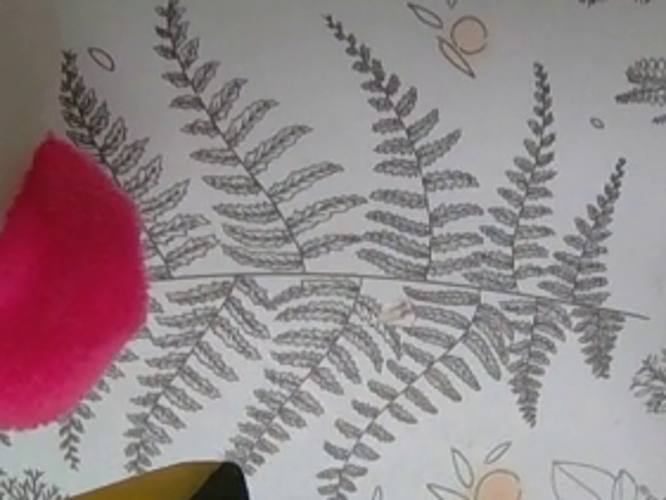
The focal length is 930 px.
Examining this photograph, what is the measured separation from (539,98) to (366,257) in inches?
1.88

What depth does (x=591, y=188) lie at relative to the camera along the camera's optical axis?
0.191 meters

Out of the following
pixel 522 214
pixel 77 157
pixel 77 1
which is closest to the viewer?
pixel 77 157

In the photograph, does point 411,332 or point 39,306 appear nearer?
point 39,306

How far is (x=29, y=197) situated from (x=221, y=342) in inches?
2.60

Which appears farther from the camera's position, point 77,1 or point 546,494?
point 546,494

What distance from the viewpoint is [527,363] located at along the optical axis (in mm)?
199

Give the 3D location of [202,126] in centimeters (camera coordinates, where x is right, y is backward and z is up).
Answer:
(-2.4, -17.6, 2.3)

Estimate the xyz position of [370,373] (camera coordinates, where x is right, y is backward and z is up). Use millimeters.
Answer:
(8, -194, -25)

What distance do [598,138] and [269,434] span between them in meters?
0.091

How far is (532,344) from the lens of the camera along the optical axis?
0.650 feet

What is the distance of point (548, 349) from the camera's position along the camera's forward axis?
0.199 metres

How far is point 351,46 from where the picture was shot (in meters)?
0.176

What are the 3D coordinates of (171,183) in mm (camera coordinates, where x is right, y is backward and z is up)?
(-29, -179, 13)

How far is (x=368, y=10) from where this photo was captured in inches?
6.88

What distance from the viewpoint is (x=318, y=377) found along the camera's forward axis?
0.632 ft

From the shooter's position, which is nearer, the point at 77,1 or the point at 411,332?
the point at 77,1

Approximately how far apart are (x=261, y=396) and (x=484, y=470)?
52mm

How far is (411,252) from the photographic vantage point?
18.9cm

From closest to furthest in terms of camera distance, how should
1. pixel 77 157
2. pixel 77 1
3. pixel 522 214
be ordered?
pixel 77 157, pixel 77 1, pixel 522 214

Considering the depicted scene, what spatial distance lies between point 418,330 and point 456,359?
0.43 inches

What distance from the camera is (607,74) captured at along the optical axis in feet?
0.606

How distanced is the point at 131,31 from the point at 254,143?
2.9 cm
